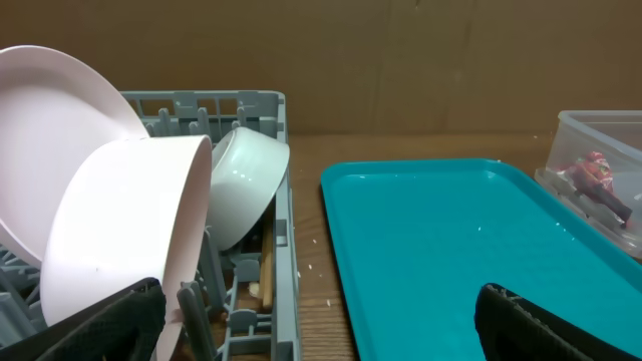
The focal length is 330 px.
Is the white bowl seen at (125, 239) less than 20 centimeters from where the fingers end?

yes

